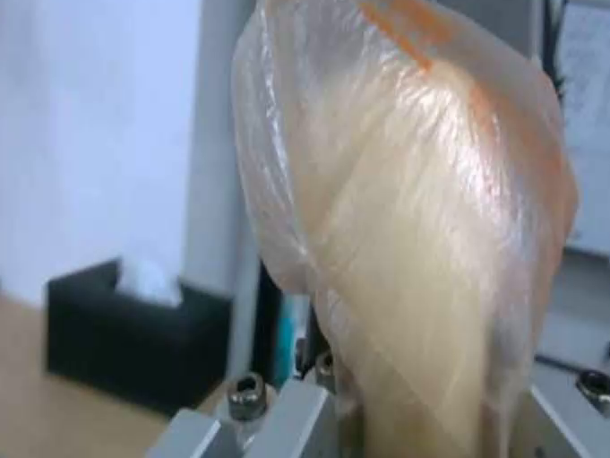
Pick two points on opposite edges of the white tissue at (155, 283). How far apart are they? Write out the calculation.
Actual size ≈ 8.6 cm
Edges: (119, 271), (180, 292)
Apparent size = √((180 − 119)² + (292 − 271)²) = 65 px
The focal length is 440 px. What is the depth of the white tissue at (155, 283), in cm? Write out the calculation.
Distance from the camera = focal length × actual size / apparent size = 440 × 8.6 / 65 = 58.2 cm
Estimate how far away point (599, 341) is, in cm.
265.5
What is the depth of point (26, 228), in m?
0.709
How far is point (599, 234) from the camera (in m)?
2.395
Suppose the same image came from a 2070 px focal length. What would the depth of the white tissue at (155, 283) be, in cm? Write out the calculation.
Distance from the camera = focal length × actual size / apparent size = 2070 × 8.6 / 65 = 273.9 cm
